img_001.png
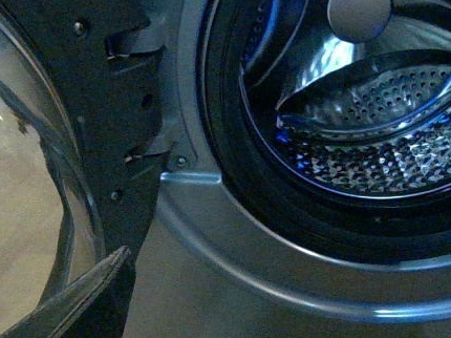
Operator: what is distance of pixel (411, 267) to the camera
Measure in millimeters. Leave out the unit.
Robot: 432
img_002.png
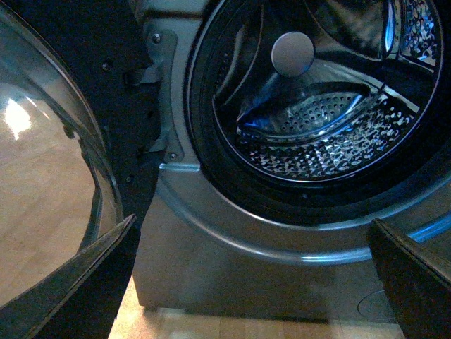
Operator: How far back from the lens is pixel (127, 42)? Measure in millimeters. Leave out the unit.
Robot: 263
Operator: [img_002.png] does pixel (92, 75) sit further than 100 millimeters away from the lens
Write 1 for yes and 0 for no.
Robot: 1
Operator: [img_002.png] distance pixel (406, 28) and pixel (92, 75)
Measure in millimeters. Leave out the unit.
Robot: 689
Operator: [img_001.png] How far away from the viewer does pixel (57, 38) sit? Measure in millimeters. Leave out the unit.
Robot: 244
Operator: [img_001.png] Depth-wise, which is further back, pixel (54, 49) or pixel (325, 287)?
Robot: pixel (325, 287)
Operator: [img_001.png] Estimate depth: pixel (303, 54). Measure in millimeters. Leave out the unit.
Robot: 754
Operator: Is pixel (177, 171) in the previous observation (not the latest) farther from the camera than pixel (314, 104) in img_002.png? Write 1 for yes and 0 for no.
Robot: 0
